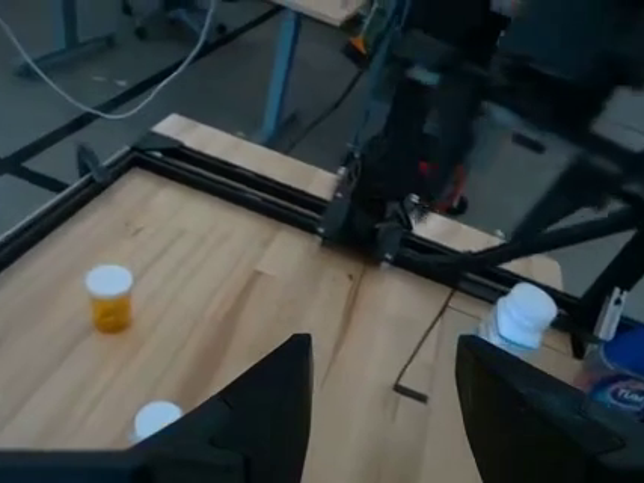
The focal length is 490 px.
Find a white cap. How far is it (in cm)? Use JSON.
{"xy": [109, 279], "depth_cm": 50.8}
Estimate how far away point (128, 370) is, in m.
0.514
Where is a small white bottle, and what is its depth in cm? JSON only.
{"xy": [515, 325], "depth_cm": 40.0}
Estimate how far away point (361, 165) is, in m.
0.686
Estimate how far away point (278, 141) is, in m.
2.762
